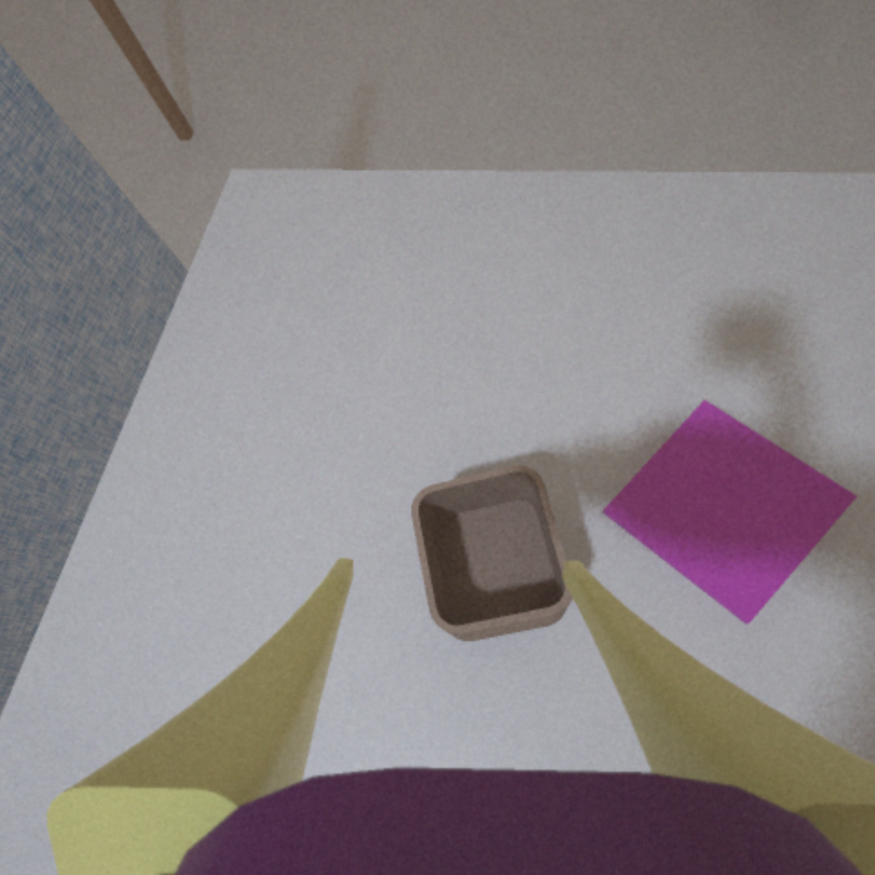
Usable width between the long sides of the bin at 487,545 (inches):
2.9
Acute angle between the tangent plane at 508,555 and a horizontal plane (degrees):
0
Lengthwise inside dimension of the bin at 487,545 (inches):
3.2
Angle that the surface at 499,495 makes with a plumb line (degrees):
1
